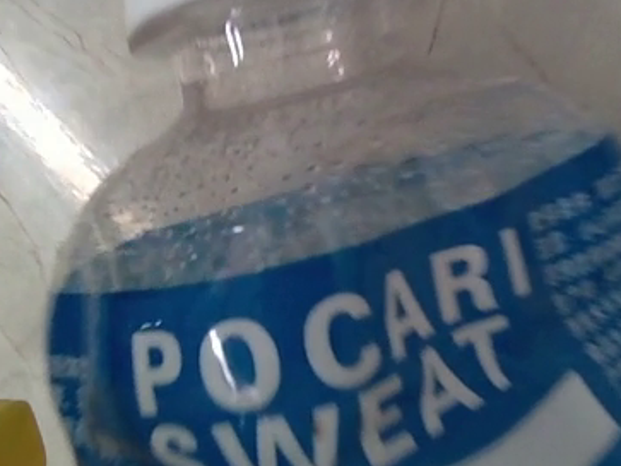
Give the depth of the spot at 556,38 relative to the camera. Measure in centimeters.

roughly 9.2 centimeters

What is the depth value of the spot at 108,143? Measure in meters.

roughly 0.111 meters

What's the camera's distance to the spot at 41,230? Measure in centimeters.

roughly 11.8 centimeters

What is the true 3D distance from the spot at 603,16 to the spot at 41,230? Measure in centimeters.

roughly 9.6 centimeters

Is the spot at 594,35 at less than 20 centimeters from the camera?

yes

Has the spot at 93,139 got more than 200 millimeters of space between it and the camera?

no

